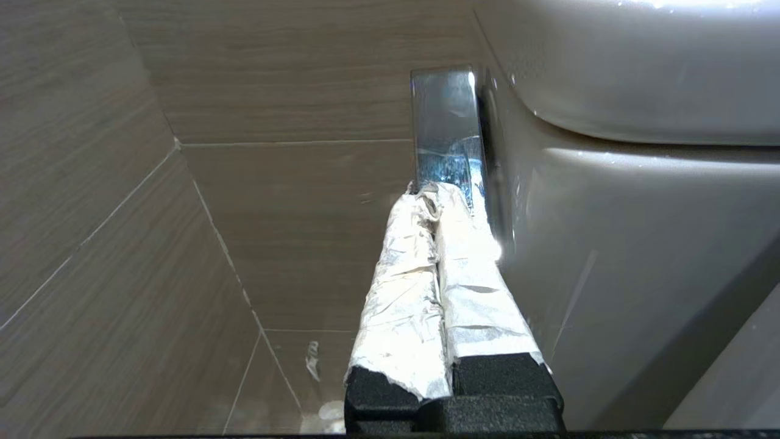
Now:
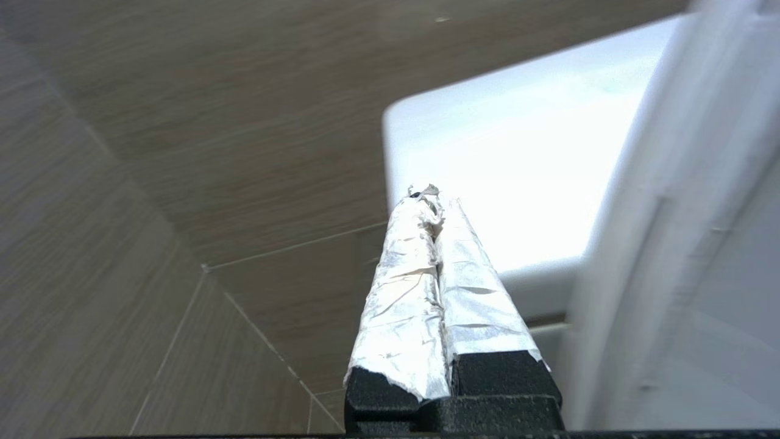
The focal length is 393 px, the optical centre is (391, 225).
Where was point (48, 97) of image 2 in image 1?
out of view
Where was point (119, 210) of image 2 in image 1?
out of view
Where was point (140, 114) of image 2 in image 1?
out of view
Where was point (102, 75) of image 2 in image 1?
out of view
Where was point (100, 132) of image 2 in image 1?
out of view
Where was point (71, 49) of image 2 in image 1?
out of view
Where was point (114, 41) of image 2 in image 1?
out of view
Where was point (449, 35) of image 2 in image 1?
out of view
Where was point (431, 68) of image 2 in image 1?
out of view
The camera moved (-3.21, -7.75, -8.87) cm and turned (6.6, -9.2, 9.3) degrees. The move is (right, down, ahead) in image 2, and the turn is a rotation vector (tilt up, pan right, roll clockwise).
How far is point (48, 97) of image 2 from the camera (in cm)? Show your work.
Same point in image 1: out of view, so can't triangulate
Estimated depth ≈ 31.3 cm
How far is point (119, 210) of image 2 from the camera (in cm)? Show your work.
Same point in image 1: out of view, so can't triangulate
Estimated depth ≈ 35.9 cm
